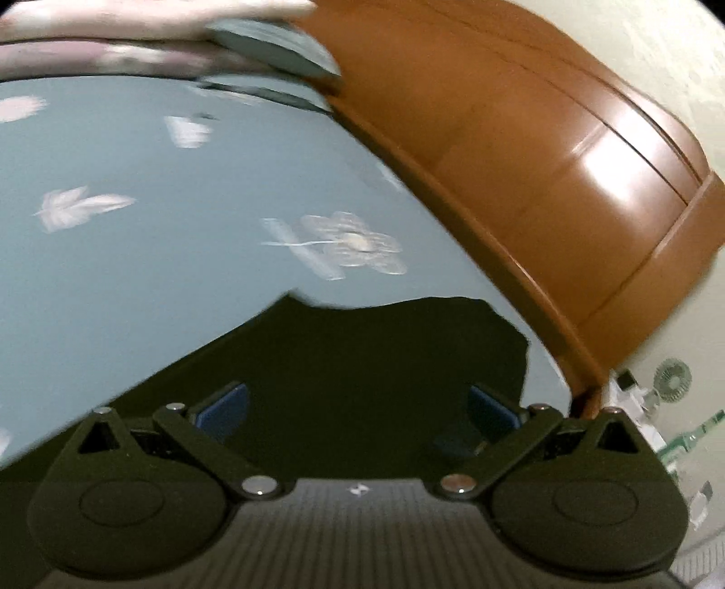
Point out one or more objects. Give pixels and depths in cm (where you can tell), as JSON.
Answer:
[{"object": "dark green garment", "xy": [363, 354], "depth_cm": 34.4}, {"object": "small fan", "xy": [673, 378]}, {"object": "glossy brown wooden headboard", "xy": [567, 181], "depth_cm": 57.1}, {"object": "blue bedsheet", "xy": [181, 249], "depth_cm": 32.6}]

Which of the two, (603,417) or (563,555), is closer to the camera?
(563,555)

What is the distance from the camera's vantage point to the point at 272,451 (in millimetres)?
236

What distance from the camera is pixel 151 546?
0.037 metres

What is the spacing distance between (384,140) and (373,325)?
2.154 feet

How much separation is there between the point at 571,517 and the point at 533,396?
51.4cm

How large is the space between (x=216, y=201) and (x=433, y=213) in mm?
518

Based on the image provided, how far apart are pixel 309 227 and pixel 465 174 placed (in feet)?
1.439

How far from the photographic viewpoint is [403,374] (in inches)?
14.01

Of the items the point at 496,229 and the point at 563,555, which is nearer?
the point at 563,555

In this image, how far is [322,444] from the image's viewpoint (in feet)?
0.864

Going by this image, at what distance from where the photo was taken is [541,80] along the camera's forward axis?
58.6cm

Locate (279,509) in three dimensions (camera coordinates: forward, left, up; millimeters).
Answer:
(53, 15, -37)

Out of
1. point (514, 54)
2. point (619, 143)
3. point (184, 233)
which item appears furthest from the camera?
point (514, 54)

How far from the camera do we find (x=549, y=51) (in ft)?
1.868

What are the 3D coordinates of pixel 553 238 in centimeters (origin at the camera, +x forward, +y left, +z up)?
(60.2, -39.7, 13.8)

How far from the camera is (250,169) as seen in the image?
502mm

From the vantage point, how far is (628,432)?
0.065 meters
